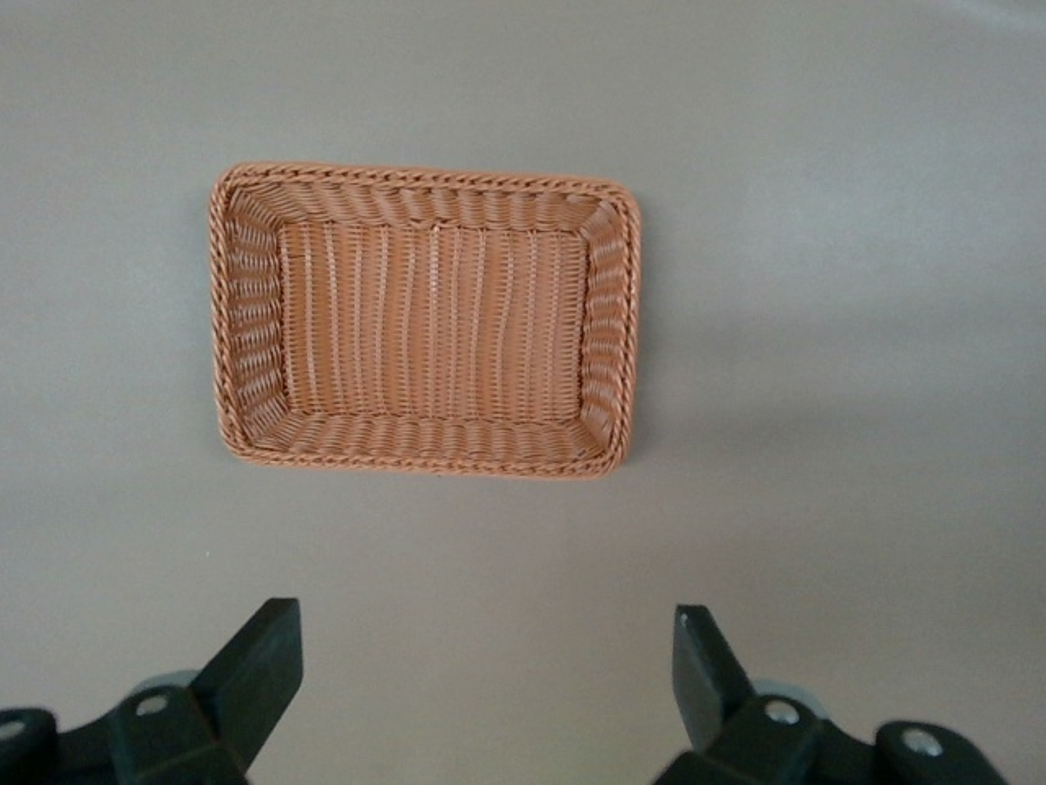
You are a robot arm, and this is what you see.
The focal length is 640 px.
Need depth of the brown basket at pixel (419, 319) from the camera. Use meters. 0.575 m
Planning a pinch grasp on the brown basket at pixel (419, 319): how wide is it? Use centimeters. 24.6 cm
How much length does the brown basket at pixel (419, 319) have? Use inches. 13.6 in
